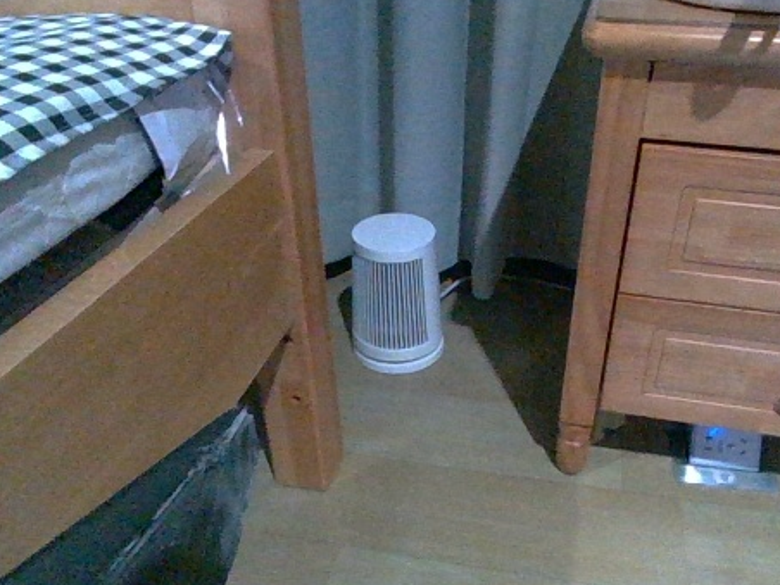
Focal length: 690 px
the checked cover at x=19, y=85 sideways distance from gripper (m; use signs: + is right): -0.23
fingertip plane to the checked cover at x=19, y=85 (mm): 270
